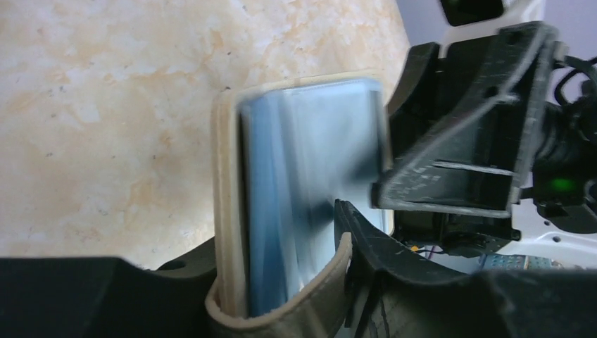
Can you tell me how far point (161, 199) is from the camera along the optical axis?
0.791ft

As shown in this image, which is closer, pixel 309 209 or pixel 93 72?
pixel 309 209

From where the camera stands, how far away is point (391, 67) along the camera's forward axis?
529 mm

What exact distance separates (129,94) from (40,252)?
0.123m

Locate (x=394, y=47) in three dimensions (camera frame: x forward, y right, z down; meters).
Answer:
(0.546, 0.164, -0.219)

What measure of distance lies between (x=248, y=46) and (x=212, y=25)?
41mm

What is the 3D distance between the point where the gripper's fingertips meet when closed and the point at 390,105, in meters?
0.093

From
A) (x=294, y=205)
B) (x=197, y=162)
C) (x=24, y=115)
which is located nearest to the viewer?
(x=294, y=205)

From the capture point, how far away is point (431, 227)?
16.60 inches

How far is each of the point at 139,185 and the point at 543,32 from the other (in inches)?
10.65

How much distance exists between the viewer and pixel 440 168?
15.2cm

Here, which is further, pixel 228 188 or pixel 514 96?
pixel 514 96

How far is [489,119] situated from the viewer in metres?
0.162

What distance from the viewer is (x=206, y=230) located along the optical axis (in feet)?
0.869

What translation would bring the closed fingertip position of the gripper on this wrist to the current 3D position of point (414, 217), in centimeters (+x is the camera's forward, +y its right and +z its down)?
(29.4, 16.2, 5.1)

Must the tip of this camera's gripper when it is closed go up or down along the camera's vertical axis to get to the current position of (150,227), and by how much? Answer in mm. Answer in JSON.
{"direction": "down", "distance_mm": 25}

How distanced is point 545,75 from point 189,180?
253 mm

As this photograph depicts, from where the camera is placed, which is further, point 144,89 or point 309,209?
point 144,89

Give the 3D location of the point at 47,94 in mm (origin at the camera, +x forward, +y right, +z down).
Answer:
(198, -169, -49)

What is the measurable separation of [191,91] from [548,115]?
0.271 m

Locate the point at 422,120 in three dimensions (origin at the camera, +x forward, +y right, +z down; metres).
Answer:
(0.199, 0.078, -0.032)

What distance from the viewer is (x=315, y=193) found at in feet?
0.395

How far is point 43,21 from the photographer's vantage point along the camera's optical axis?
0.201m

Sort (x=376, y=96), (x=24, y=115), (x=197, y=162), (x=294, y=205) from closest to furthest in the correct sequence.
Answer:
(x=294, y=205), (x=376, y=96), (x=24, y=115), (x=197, y=162)

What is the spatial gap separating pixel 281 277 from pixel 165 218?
0.181 m

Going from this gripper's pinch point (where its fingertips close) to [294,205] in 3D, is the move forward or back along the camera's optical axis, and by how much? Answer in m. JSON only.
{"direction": "back", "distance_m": 0.044}

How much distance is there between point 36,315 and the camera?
30 mm
